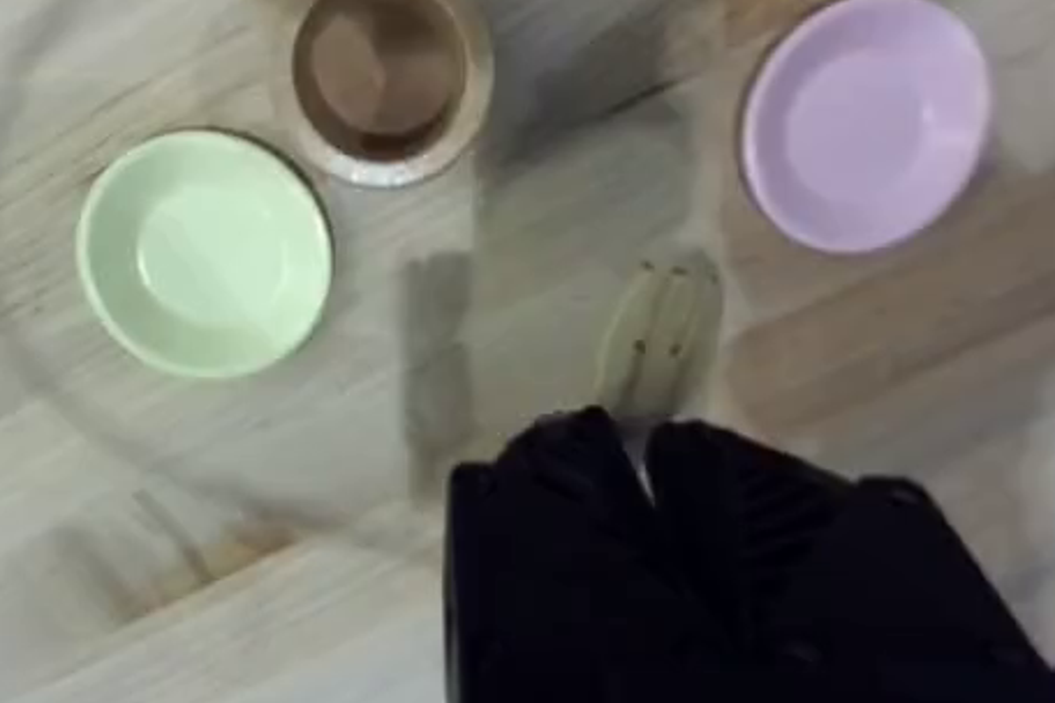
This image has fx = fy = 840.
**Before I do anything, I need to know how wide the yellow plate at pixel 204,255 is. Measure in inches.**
3.2 inches

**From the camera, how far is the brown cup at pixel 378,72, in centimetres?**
25.4 centimetres

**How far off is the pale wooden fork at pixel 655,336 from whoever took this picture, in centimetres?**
19.1 centimetres

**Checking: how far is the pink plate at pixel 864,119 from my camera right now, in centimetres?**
27.2 centimetres

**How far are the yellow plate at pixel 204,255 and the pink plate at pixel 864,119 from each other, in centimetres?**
21.8 centimetres

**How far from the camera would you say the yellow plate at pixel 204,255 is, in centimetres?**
27.6 centimetres

